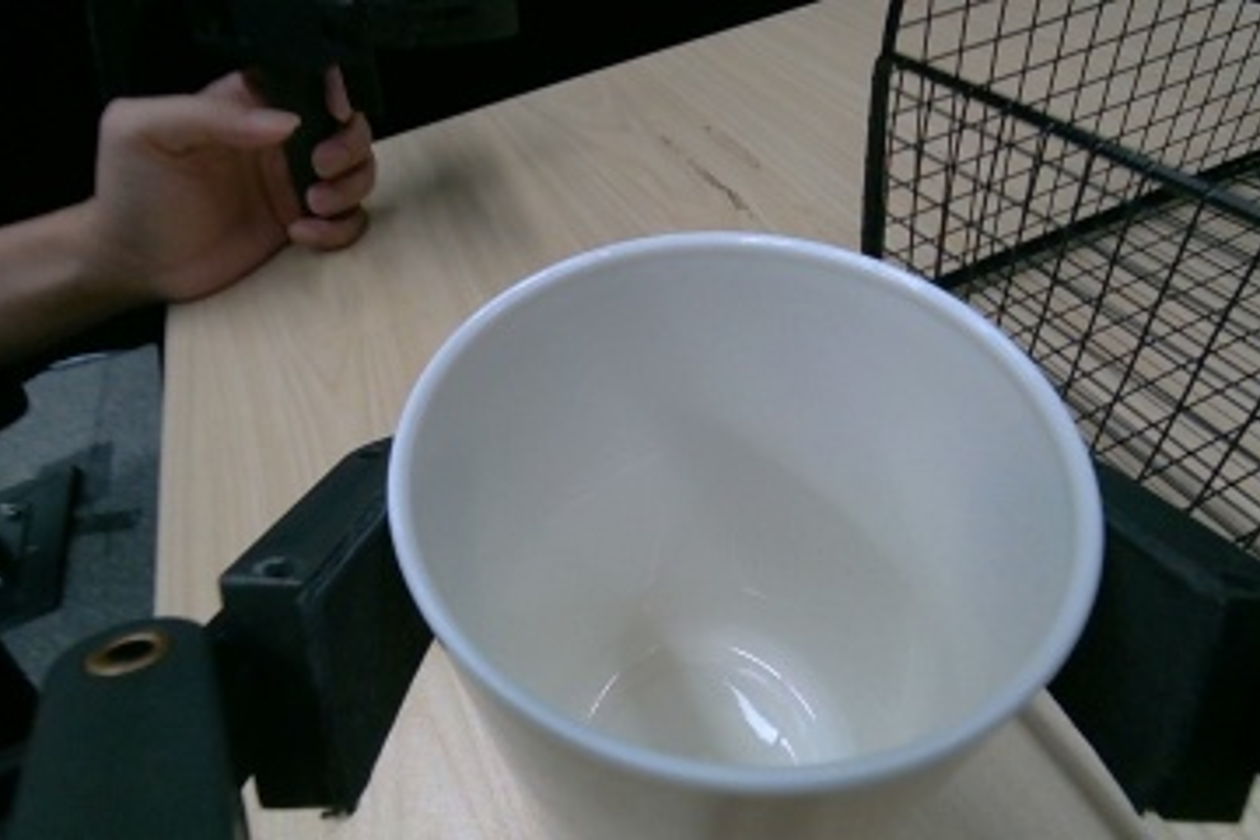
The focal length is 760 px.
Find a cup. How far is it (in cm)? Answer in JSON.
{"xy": [740, 509], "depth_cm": 11.6}
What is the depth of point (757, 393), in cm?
10.0
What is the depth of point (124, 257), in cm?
32.6
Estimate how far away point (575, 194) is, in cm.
38.0
